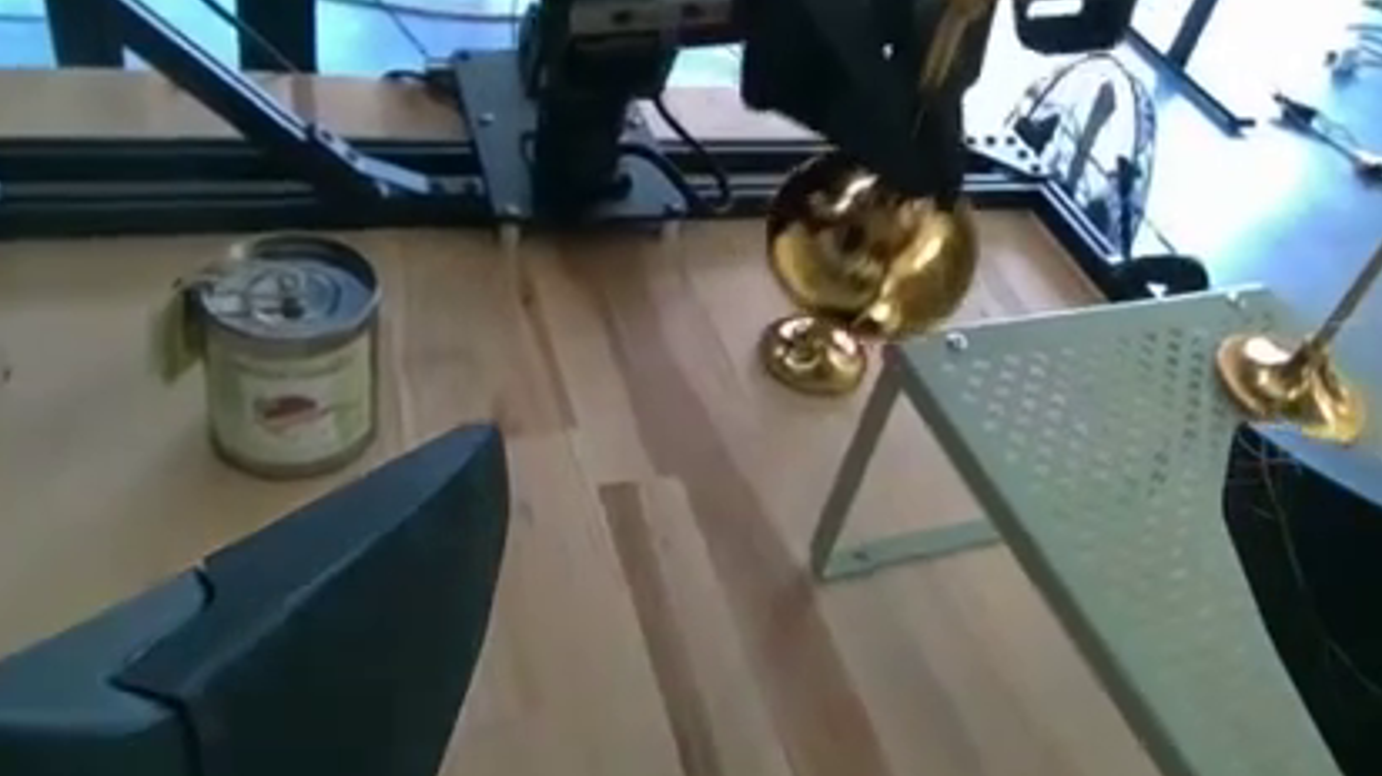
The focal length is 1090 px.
Q: Please tell me the depth of the tin at x=286, y=306 as seen from the camera.
A: I'd estimate 47.8 centimeters.
Q: Please report the distance between the lens and the gold brass candle stick holder at x=1283, y=379.
A: About 46.7 centimeters from the camera.
Q: Sanity check: how long is the tin at x=286, y=306 really?
A: About 11.2 centimeters.
